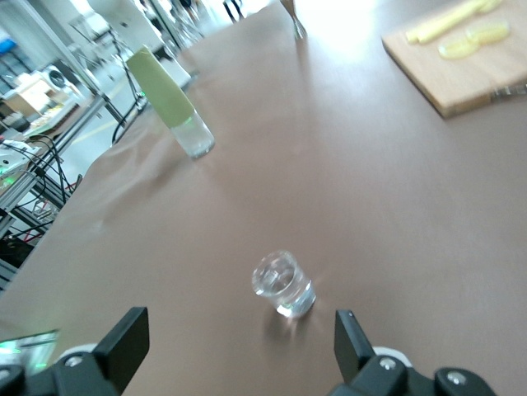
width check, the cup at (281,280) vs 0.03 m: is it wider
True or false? True
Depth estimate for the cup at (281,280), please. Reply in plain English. Along the camera's viewing axis, the cup at (281,280) is 33.9 cm out.
